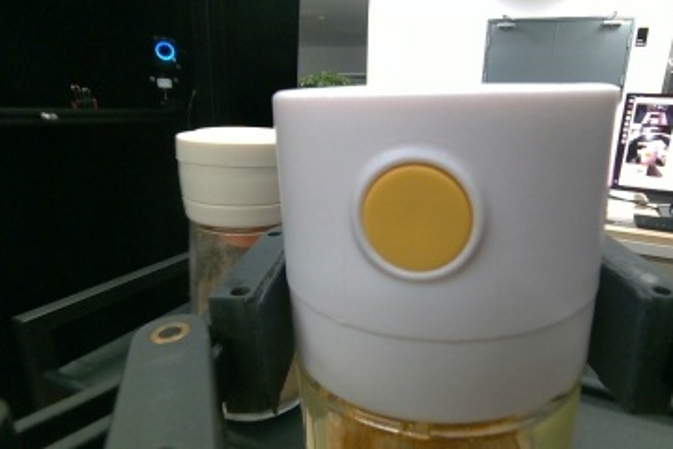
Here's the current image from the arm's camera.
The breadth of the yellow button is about 17 mm.
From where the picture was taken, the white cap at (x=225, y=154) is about 196 mm away.
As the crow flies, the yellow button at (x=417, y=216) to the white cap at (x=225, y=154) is 163 mm.
